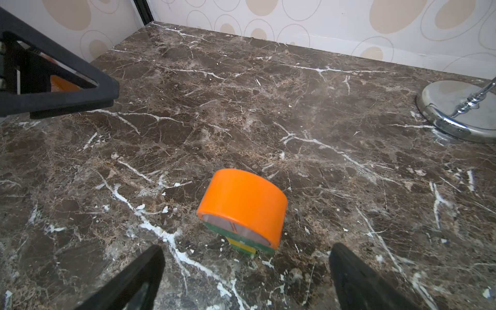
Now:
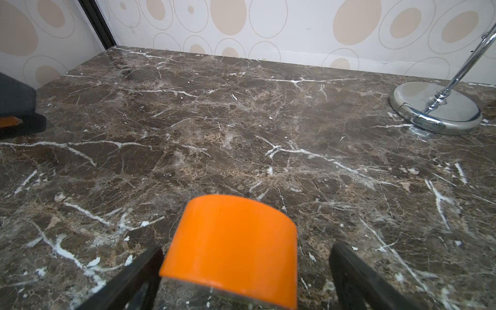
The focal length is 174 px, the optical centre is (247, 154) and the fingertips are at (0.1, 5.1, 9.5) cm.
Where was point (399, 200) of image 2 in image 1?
[398, 196]
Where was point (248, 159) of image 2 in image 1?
[264, 143]
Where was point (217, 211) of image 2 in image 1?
[234, 180]
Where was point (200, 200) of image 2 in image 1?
[223, 172]
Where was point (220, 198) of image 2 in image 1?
[238, 172]
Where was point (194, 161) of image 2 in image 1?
[218, 139]
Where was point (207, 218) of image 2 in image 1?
[227, 184]
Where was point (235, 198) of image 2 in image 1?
[250, 174]
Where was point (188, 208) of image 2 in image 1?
[214, 176]
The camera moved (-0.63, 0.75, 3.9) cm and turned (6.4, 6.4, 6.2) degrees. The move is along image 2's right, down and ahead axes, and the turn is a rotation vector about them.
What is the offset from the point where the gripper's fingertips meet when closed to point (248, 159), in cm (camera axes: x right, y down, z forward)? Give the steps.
Same point in image 1: (264, 143)
Lens distortion: small
With the camera's turn undone = (264, 143) rotated by (-6.4, -6.4, -6.2) degrees = (244, 162)
Disparity in x = 244 - 248 = -4 px, too small to triangulate
Depth ≈ 28.6 cm
Right of the camera = (x - centre x) * depth / focal length = (248 - 247) * 28.6 / 174 = 0.2 cm
Down from the camera = (y - centre y) * depth / focal length = (159 - 154) * 28.6 / 174 = 0.8 cm
From the fingertips = (right, down, depth) - fingertips = (0.2, 0.8, 28.6) - (0.1, 5.1, 9.5) = (0.1, -4.3, 19.1) cm
Would the fingertips close on that exact spot? no
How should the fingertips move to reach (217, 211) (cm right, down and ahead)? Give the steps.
Same point in image 1: (234, 180)
Lens distortion: small
With the camera's turn undone = (234, 180) rotated by (-6.4, -6.4, -6.2) degrees = (218, 203)
Disparity in y = 203 - 211 = -8 px, too small to triangulate
Depth ≈ 7.7 cm
Right of the camera ≈ -1.3 cm
Down from the camera ≈ 2.3 cm
From the fingertips = (right, down, depth) - fingertips = (-1.3, 2.3, 7.7) - (0.1, 5.1, 9.5) = (-1.4, -2.8, -1.8) cm
Would the fingertips close on that exact spot? no
